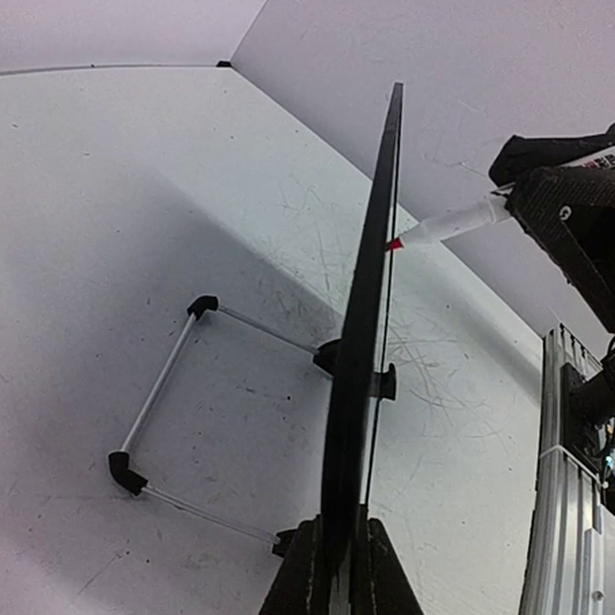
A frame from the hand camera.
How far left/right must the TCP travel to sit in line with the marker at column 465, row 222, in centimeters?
right 3.7 cm
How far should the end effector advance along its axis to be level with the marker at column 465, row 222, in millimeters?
75 mm
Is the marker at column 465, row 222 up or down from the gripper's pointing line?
up
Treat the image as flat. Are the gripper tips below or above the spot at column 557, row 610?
above
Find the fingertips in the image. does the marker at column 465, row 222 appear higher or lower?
higher
